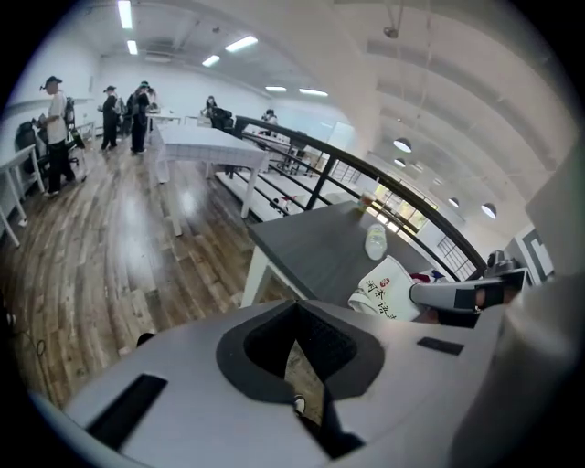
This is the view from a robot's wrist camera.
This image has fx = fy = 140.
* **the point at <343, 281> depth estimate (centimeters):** 27.2
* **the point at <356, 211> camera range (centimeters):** 72.0
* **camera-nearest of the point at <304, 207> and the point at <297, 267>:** point at <297, 267>
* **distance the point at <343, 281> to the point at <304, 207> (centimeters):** 106.9
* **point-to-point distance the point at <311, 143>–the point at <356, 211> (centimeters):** 72.0
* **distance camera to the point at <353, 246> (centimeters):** 40.3
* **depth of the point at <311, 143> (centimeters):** 102.5
